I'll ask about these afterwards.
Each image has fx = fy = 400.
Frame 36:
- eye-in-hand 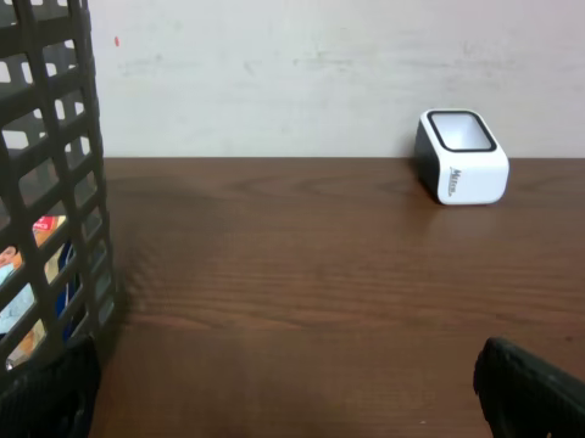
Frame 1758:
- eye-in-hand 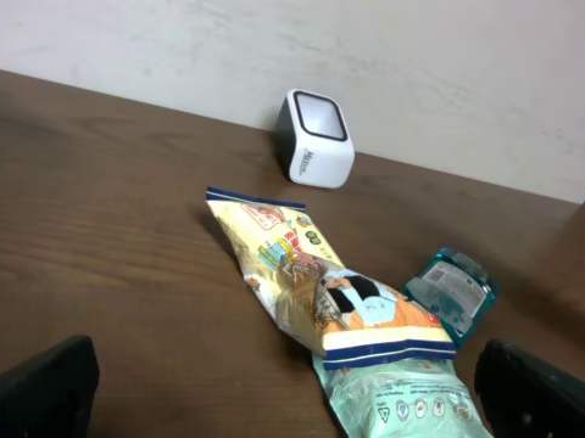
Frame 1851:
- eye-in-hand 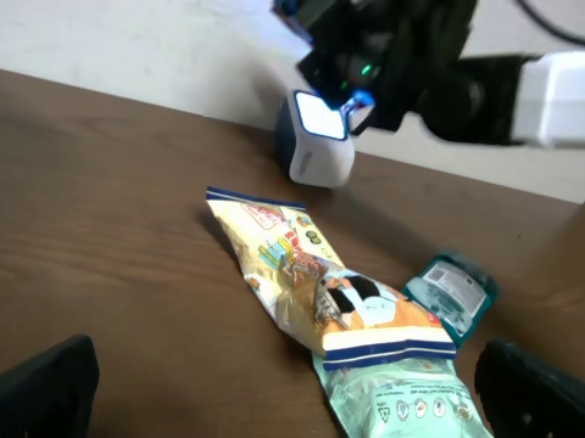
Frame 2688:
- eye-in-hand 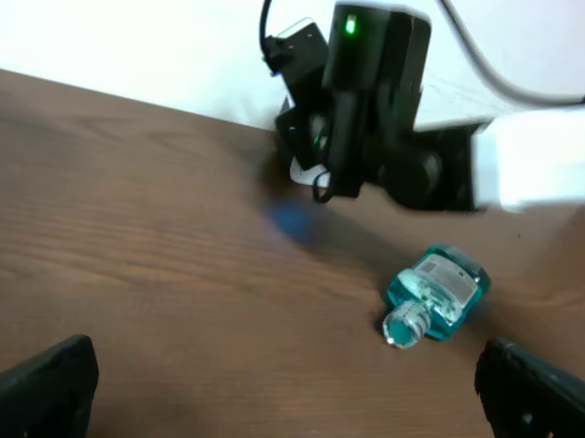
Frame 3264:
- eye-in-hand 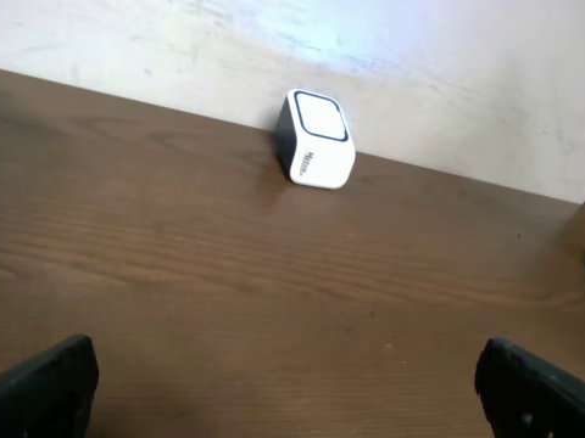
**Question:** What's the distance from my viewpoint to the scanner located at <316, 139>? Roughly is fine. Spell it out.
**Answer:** Nineteen inches.

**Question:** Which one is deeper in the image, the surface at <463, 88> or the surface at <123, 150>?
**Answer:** The surface at <463, 88>.

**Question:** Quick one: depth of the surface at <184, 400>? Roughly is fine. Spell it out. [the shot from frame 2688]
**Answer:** Nine inches.

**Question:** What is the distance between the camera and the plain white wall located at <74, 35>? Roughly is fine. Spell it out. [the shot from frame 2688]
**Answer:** Eighteen inches.

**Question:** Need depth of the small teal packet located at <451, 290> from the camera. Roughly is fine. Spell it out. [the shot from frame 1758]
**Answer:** Fifteen inches.

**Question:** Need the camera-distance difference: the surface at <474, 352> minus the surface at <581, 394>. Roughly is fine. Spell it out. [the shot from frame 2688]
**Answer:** Twelve inches.

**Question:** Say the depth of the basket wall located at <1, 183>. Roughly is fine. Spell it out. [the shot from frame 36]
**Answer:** Six inches.

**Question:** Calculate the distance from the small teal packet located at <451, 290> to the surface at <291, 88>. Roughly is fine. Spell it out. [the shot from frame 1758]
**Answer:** Fifteen inches.

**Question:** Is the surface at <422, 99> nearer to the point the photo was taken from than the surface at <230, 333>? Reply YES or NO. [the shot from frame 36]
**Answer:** NO.

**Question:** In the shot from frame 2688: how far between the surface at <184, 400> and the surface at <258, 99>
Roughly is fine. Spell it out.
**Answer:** Seventeen inches.

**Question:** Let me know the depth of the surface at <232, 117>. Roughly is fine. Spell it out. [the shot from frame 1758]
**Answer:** Twenty-four inches.

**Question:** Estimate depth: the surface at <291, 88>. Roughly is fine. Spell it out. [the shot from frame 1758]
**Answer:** Twenty-three inches.

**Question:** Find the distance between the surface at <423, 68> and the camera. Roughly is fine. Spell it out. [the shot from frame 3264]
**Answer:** Twenty-four inches.

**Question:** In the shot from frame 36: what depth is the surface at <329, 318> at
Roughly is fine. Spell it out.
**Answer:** Thirteen inches.

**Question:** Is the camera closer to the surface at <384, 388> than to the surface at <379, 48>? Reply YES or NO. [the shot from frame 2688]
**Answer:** NO.

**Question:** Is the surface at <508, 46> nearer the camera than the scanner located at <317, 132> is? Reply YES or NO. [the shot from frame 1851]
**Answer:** NO.

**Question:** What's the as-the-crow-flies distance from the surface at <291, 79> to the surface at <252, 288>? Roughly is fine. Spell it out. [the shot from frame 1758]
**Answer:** Fourteen inches.

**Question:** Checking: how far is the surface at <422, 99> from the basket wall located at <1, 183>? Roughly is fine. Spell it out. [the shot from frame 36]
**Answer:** Twenty-two inches.

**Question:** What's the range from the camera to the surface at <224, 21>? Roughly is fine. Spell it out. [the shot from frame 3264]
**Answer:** Twenty inches.

